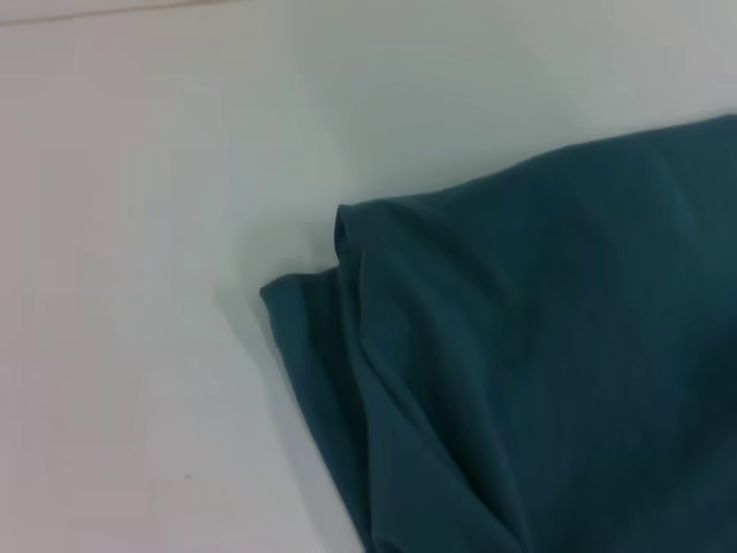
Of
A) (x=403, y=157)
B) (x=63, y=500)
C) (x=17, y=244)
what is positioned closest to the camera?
(x=63, y=500)

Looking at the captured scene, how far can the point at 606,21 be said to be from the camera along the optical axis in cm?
33.0

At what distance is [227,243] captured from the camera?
0.233m

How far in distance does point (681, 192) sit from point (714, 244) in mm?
24

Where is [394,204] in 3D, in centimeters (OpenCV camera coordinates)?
(1.2, -2.7, 24.5)

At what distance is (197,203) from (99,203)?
31mm

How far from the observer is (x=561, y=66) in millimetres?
308

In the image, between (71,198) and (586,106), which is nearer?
(71,198)

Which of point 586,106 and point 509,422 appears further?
point 586,106

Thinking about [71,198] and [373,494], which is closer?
[373,494]

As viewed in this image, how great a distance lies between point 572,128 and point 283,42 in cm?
12.3

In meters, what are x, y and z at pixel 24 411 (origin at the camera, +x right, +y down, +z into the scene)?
(-0.093, 0.036, 0.197)

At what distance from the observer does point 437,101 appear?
0.931 feet

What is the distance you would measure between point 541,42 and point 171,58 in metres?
0.160

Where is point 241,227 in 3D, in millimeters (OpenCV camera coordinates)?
(-40, -18, 237)

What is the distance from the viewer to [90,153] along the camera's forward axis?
24.1 cm

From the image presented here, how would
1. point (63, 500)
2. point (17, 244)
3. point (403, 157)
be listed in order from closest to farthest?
point (63, 500) → point (17, 244) → point (403, 157)

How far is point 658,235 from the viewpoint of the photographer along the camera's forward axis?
266mm

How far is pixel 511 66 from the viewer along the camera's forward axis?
302 millimetres

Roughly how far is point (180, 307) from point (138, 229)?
3.1 centimetres

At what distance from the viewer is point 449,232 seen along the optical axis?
0.244 metres

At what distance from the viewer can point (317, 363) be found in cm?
21.3

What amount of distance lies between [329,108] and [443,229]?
69 mm
